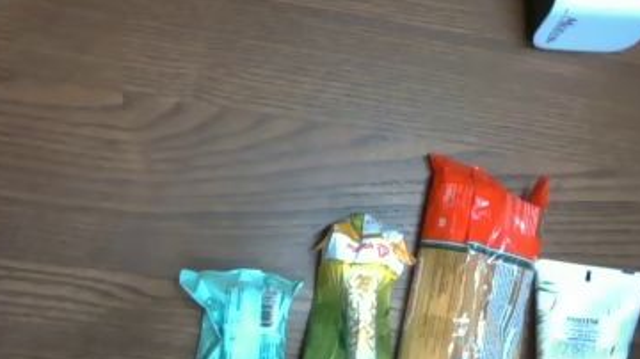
- Is the point at [541, 13] less than 10 inches away from where the picture was taken? (yes/no)
- no
- Give me the range from the camera to the point at [36, 87]. Use a full sentence.
- Seen from the camera, the point at [36, 87] lies at a depth of 16.0 inches.
- How far away from the viewer does the point at [548, 271] sit? Use a full sentence.
- The distance between the lens and the point at [548, 271] is 15.5 inches.
